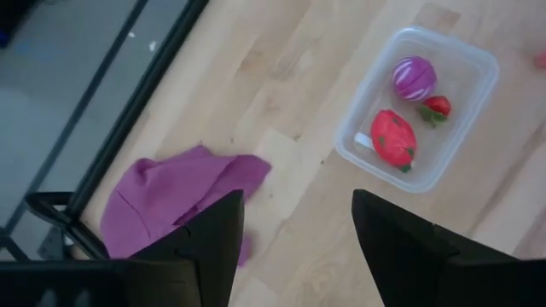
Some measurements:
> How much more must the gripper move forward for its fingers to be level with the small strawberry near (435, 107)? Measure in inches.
9.0 in
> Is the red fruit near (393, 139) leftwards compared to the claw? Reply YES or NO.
NO
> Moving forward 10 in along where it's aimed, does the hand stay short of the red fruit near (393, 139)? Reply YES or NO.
NO
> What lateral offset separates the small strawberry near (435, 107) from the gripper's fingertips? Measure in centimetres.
17.8 cm to the right
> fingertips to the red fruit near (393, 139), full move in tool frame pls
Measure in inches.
4.9 in to the right; 1.3 in down; 8.0 in forward
